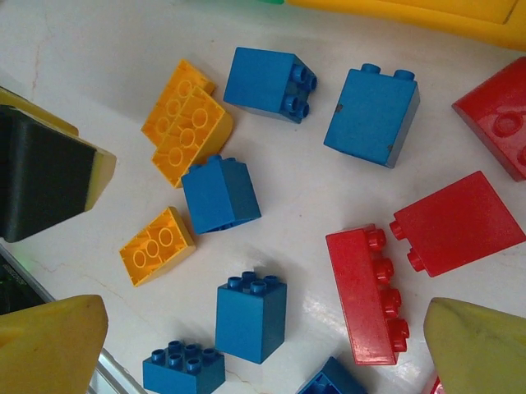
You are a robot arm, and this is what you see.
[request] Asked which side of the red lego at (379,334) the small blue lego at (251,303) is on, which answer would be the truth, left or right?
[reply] Left.
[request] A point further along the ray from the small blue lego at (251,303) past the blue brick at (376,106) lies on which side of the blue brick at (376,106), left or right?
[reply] Right.
